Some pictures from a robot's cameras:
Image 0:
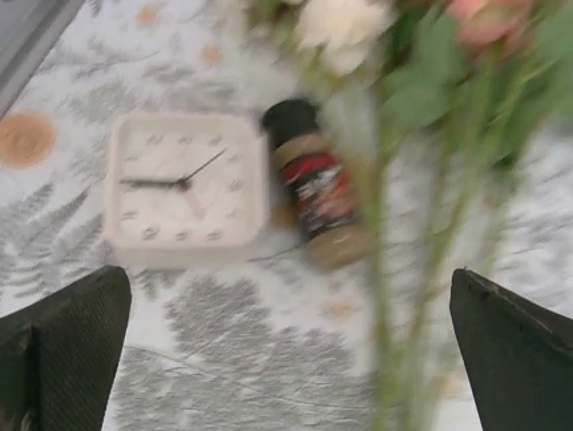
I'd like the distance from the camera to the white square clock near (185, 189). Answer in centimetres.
29.7
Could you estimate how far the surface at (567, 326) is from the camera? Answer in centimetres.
9.7
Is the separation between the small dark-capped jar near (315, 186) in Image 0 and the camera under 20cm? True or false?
False
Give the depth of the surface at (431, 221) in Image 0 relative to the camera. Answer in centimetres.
35.0
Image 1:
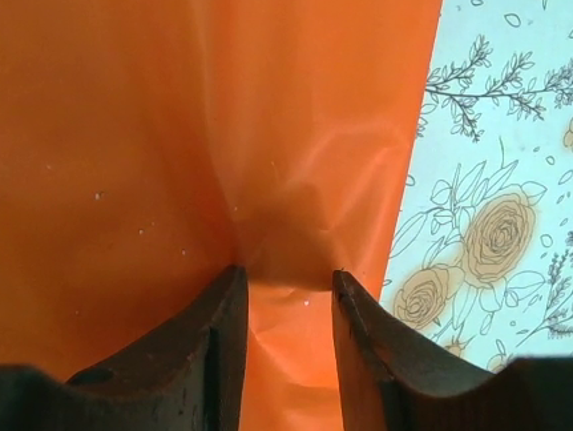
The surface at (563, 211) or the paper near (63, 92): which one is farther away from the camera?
surface at (563, 211)
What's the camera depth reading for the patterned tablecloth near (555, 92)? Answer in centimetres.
19.1
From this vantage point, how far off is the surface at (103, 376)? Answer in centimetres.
7.4
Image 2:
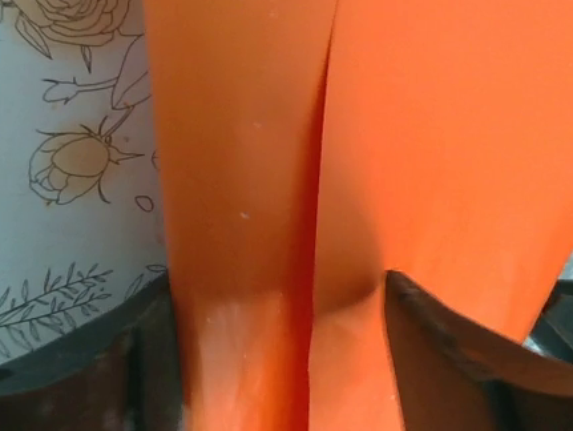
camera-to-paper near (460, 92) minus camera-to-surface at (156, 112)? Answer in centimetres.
4.0
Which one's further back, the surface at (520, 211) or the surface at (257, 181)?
surface at (520, 211)
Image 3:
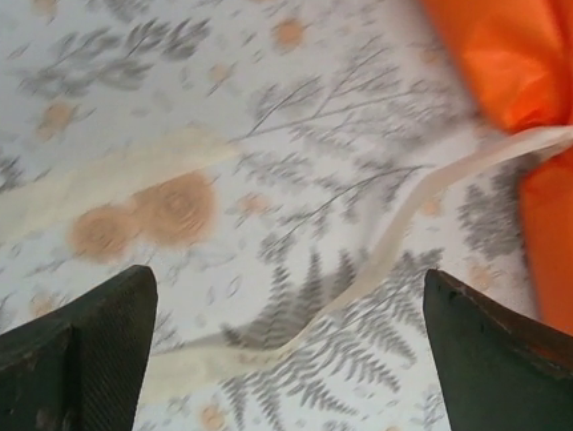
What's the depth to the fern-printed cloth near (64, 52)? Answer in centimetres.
28.0
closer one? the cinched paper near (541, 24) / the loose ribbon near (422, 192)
cinched paper
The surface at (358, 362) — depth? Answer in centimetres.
31.1
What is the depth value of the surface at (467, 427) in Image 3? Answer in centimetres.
11.2
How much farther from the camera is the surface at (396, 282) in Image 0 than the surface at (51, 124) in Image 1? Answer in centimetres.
21.6
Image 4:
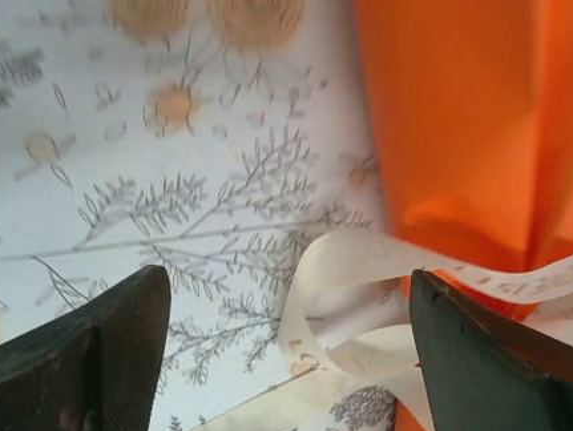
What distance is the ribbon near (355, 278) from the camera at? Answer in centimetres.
24.3
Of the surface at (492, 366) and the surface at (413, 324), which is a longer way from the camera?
surface at (413, 324)
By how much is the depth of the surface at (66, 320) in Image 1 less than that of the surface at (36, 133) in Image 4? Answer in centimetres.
4.9
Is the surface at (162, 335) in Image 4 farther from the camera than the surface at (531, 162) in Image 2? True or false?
False
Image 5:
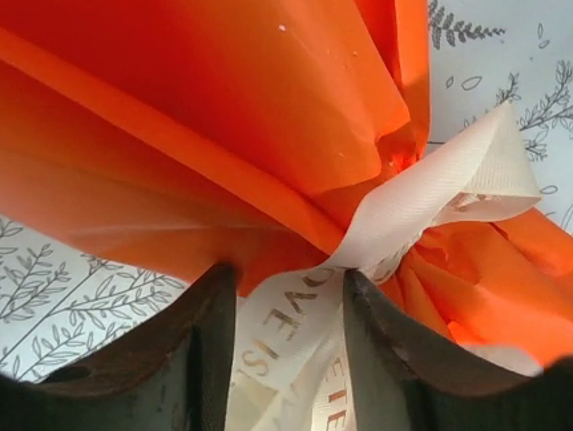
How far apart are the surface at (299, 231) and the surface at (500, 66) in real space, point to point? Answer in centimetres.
12.4
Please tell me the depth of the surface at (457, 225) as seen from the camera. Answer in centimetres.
15.2
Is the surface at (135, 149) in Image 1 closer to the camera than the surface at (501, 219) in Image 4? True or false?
True
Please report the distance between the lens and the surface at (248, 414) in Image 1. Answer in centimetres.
16.4
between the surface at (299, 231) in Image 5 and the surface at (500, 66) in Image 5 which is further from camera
surface at (500, 66) in Image 5
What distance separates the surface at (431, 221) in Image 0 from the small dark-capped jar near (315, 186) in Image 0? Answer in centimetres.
9.4
